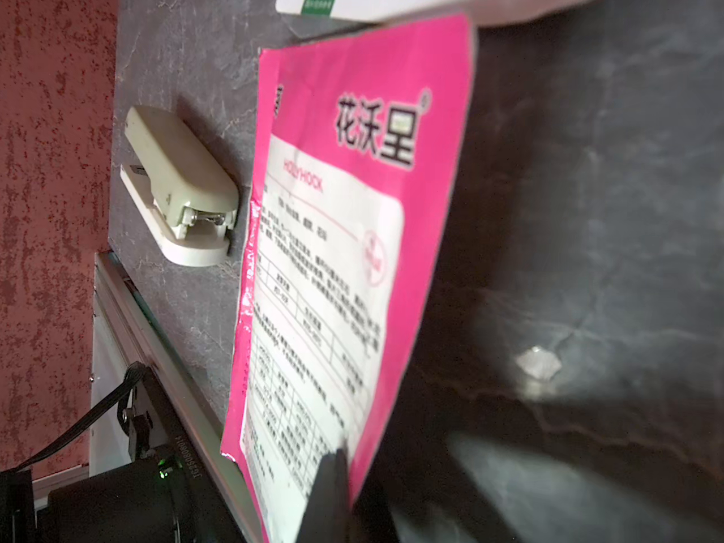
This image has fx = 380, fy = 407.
Prompt: How far would I have to move to get from the point at <80, 47> to the point at <238, 140> in a straight line? Measure in centimeters. Answer in JSON.
Response: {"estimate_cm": 32.7}

Prompt: Is the point at <238, 140> further back in the scene than the point at <680, 451>? Answer in JSON.
Response: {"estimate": true}

Prompt: Please determine how far apart the point at <538, 270> and the point at <654, 70> are. Measure in centimeters. Answer in JSON.
Response: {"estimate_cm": 3.8}

Prompt: The point at <541, 123>: less than 20cm from camera? Answer in JSON.
Response: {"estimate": true}

